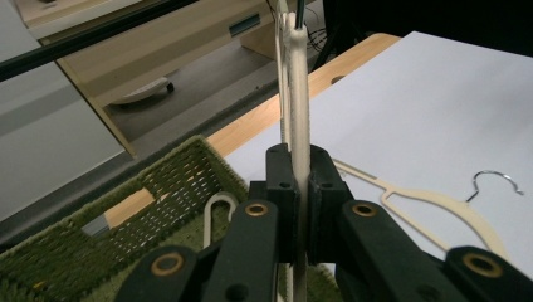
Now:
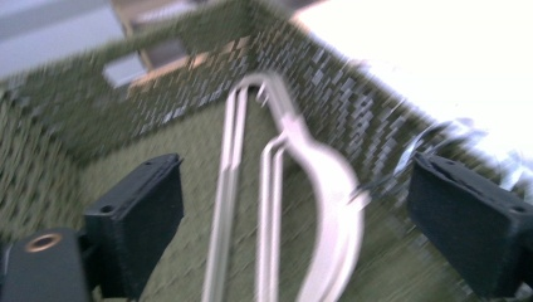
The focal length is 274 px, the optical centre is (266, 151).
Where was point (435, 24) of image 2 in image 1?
[364, 120]
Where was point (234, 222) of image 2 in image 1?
out of view
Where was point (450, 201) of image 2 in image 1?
on the gripper
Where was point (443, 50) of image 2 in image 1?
[372, 147]
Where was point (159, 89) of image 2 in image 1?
[131, 229]
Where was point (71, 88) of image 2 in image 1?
[52, 251]
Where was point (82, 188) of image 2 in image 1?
out of view
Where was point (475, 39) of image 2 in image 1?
[396, 133]
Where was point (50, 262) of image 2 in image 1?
on the gripper
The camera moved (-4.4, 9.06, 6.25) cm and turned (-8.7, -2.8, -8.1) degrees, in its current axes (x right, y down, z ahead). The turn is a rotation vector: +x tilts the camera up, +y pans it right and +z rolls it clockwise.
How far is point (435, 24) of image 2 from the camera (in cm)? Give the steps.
Same point in image 1: (364, 120)
Lens distortion: small
Without the rotation = (364, 120) rotated by (8.7, 2.8, 8.1) degrees = (389, 92)
Shift in y = 92 - 24 = 68 px
Pixels from centre = 92 - 151 = -59 px
Depth = (focal length * move down - pixels from centre * move ahead) / shift = (274 * 9.06 - (-59) * 6.25) / 68 = (2482.44 - (-368.75)) / 68 = 2851.19 / 68 = 41.9 cm
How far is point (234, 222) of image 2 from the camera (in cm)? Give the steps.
Same point in image 1: out of view, so can't triangulate
Depth by eye ~ 25.8 cm
